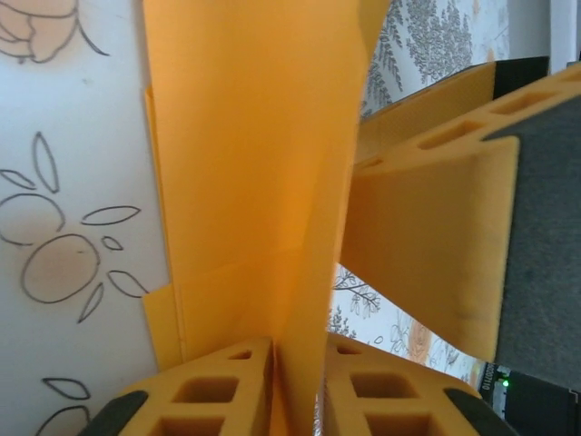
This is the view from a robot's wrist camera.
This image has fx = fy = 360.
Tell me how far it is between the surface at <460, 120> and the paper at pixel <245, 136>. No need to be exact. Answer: They're about 5 cm apart.
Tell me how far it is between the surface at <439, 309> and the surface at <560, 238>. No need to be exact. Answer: They're about 2 cm apart.
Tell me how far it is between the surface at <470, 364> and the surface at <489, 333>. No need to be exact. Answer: They're about 31 cm apart.
